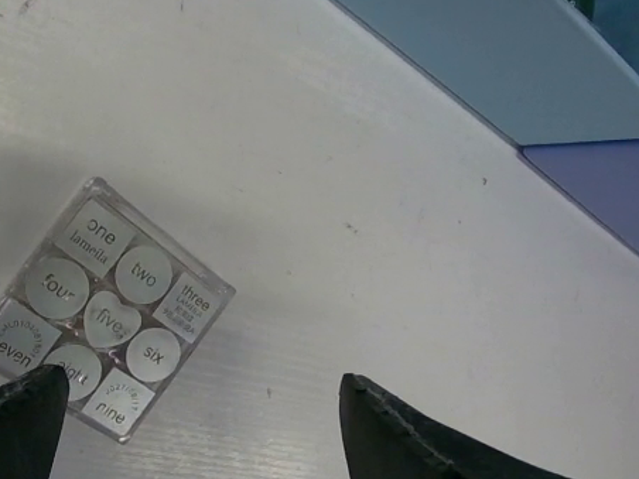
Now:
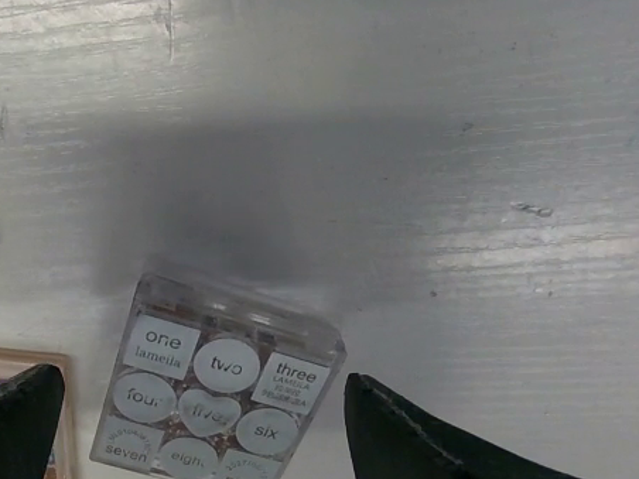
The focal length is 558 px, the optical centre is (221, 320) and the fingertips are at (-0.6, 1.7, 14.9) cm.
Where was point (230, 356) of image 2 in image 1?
[151, 265]
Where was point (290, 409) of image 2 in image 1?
[180, 334]
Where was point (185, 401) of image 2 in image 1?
[95, 303]
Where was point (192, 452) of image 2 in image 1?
[79, 365]
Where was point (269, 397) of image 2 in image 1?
[167, 317]
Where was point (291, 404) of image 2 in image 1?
[183, 329]
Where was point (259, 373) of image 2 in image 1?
[167, 290]
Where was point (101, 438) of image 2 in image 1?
out of view
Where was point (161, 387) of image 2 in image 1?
[79, 281]
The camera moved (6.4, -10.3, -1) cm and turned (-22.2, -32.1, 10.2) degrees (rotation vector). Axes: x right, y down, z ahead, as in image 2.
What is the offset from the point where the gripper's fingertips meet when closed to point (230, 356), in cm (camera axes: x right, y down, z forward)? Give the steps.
In image 1: (151, 265)
Lens distortion: small
Without the rotation = (151, 265) rotated by (22.2, 32.1, -10.2) degrees = (461, -13)
Shift in y = -13 - 356 = -369 px
Pixels from centre = -13 - 320 = -333 px
Depth = (focal length * move down - pixels from centre * move ahead) / shift = (558 * (-10.3) - (-333) * (-1)) / (-369) = (-5747.4 - 333) / (-369) = -6080.4 / (-369) = 16.5 cm
Right of the camera = (x - centre x) * depth / focal length = (230 - 221) * 16.5 / 558 = 0.3 cm
Down from the camera = (y - centre y) * depth / focal length = (356 - 320) * 16.5 / 558 = 1.1 cm
From the fingertips = (right, down, depth) - fingertips = (0.3, 1.1, 16.5) - (-0.6, 1.7, 14.9) = (0.9, -0.6, 1.6) cm
Is that point where the fingertips would close? maybe
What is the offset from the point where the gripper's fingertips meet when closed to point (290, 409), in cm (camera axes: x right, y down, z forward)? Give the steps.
In image 1: (180, 334)
Lens distortion: small
Without the rotation = (180, 334) rotated by (22.2, 32.1, -10.2) degrees = (510, 65)
Shift in y = 65 - 409 = -344 px
Pixels from centre = 65 - 320 = -255 px
Depth = (focal length * move down - pixels from centre * move ahead) / shift = (558 * (-10.3) - (-255) * (-1)) / (-344) = (-5747.4 - 255) / (-344) = -6002.4 / (-344) = 17.4 cm
Right of the camera = (x - centre x) * depth / focal length = (290 - 221) * 17.4 / 558 = 2.2 cm
Down from the camera = (y - centre y) * depth / focal length = (409 - 320) * 17.4 / 558 = 2.8 cm
From the fingertips = (right, down, depth) - fingertips = (2.2, 2.8, 17.4) - (-0.6, 1.7, 14.9) = (2.8, 1.1, 2.5) cm
Is that point where the fingertips would close? no
